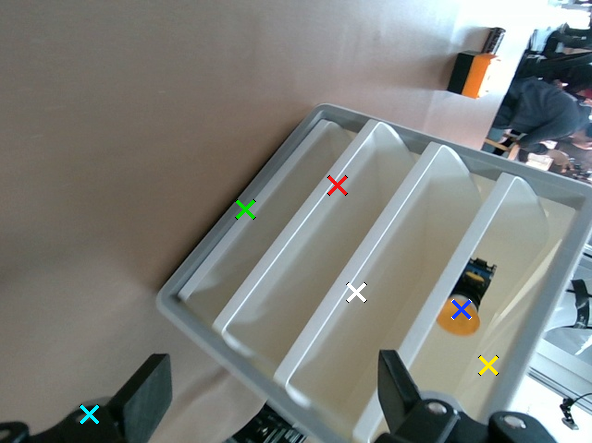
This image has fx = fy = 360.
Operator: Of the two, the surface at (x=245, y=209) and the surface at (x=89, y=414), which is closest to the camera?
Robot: The surface at (x=89, y=414)
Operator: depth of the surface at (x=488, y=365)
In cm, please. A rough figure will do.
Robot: 28 cm
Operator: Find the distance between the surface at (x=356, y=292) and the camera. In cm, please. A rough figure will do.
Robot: 30 cm
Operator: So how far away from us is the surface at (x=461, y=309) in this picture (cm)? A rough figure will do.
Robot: 30 cm
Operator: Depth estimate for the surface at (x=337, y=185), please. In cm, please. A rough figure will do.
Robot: 33 cm
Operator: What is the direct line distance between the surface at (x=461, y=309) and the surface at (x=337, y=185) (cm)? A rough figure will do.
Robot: 15 cm
